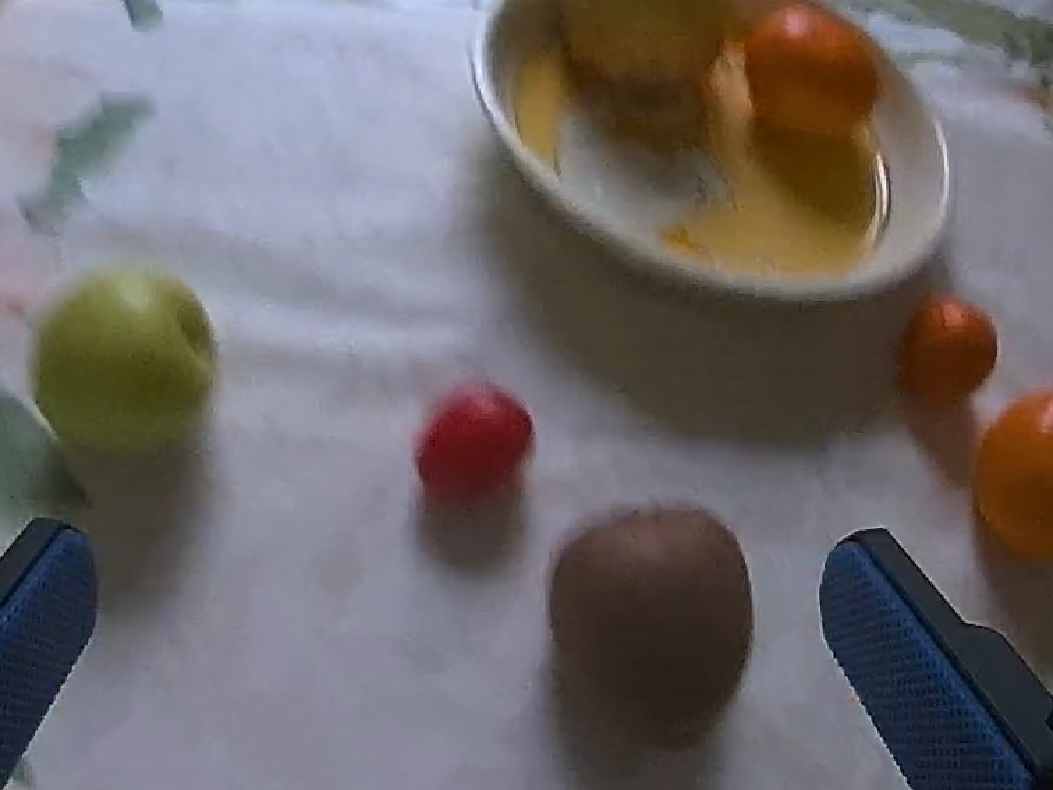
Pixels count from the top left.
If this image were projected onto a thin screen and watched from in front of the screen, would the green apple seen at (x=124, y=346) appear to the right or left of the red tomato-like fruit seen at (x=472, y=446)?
left
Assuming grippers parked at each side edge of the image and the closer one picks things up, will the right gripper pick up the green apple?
no
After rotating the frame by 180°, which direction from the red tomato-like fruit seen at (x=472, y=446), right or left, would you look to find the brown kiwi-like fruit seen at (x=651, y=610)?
left
